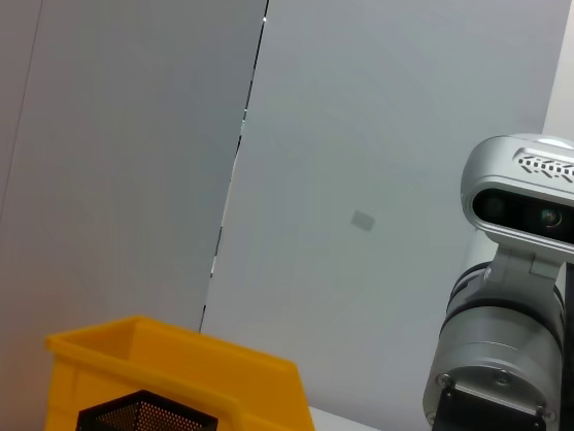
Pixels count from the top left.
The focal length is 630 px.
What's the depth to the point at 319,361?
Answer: Around 87.1 centimetres.
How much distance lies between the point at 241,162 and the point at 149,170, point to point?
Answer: Around 20.8 centimetres.
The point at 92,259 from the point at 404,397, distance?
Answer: Around 45.4 centimetres.
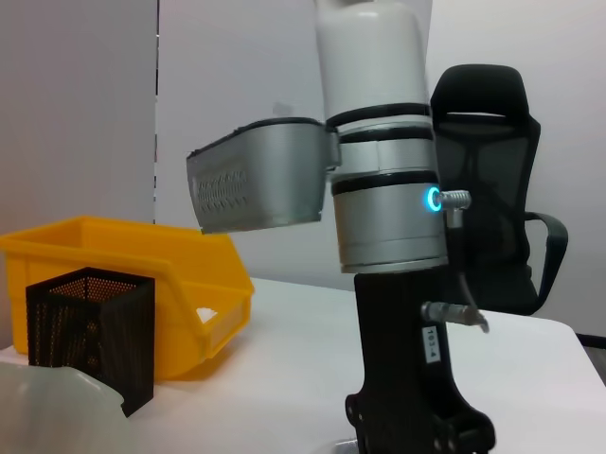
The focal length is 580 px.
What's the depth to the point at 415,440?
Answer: Around 31.3 centimetres.
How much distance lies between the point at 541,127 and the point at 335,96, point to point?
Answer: Around 223.2 centimetres.
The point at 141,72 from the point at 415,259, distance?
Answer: Around 65.3 centimetres.
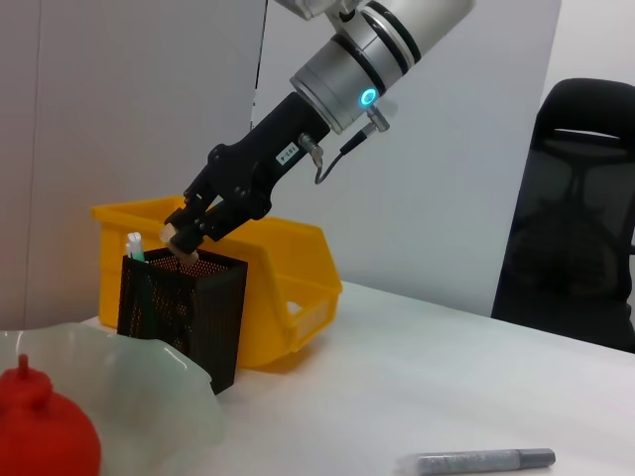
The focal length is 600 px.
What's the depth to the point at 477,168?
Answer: Around 83.8 centimetres.
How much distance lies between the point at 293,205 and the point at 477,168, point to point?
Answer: Around 27.3 centimetres.
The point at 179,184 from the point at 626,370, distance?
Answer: Around 57.5 centimetres.
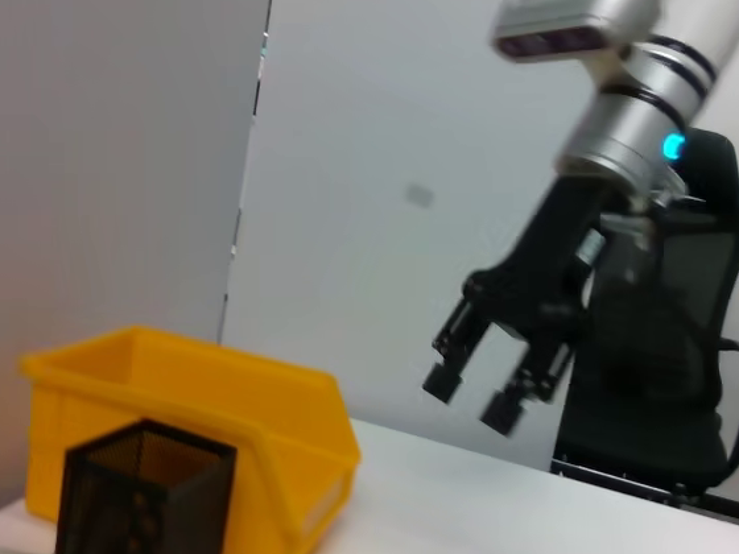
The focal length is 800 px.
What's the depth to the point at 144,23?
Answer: Around 67.1 centimetres.
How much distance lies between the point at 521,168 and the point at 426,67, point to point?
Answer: Around 14.5 centimetres.
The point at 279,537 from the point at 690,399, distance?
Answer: Around 192.2 centimetres.
